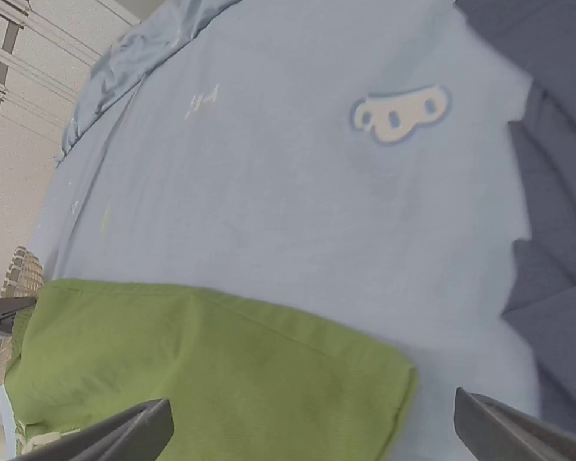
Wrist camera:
which of the surface at (368,112) and the surface at (152,188) does the camera see from farther away
The surface at (152,188)

How far apart, point to point, are the surface at (380,411) and the surface at (525,252), in mm?
75 mm

please estimate depth for the surface at (525,252)
(Unit: mm)
86 mm

Please tell me the depth of the surface at (305,85) as seen from the camera. (Unit: mm)
201 mm

